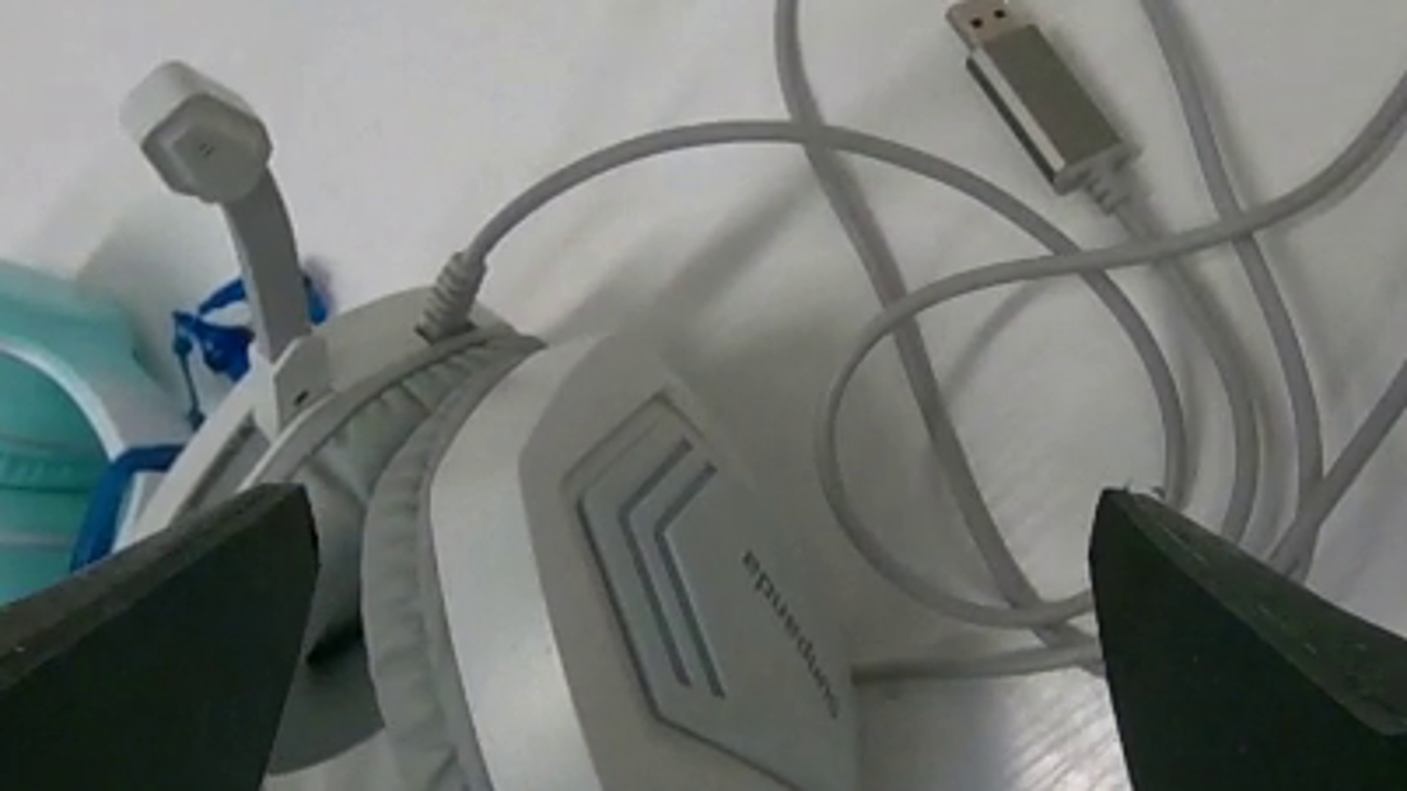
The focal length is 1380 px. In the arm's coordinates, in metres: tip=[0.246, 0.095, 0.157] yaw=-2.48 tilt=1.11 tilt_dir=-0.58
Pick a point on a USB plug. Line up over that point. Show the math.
USB plug: pixel (1041, 89)
Going straight down, the gripper lands at: (1129, 540)
Error right in the image ≈ -0.011 m
Error up in the image ≈ 0.091 m
Image right, in the arm's axes = (cos(yaw), sin(yaw)) = (cos(-2.48), sin(-2.48)) = (-0.789, -0.614)
Image up, in the arm's axes = (-sin(yaw), cos(yaw)) = (0.614, -0.789)
Move = error right * image right + error up * image up = -0.011 * (-0.789, -0.614) + 0.091 * (0.614, -0.789) = (0.065, -0.065) m
Goal = tip + move = (0.246, 0.095) + (0.065, -0.065) = (0.311, 0.030) m
Distance to move = sqrt(0.065^2 + (-0.065)^2) = 0.092 m
Lined up before moving (within 0.02 m)? 0.092 >= 0.02, so no
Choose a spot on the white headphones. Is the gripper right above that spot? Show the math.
White headphones: pixel (652, 645)
Going straight down, the gripper lands at: (1129, 540)
Error right in the image ≈ -0.048 m
Error up in the image ≈ -0.017 m
Image right, in the arm's axes = (cos(yaw), sin(yaw)) = (cos(-2.48), sin(-2.48)) = (-0.789, -0.614)
Image up, in the arm's axes = (-sin(yaw), cos(yaw)) = (0.614, -0.789)
Move = error right * image right + error up * image up = -0.048 * (-0.789, -0.614) + (-0.017) * (0.614, -0.789) = (0.027, 0.043) m
Goal = tip + move = (0.246, 0.095) + (0.027, 0.043) = (0.273, 0.138) m
Distance to move = sqrt(0.027^2 + 0.043^2) = 0.051 m
Lined up (within 0.02 m)? 0.051 >= 0.02, so no
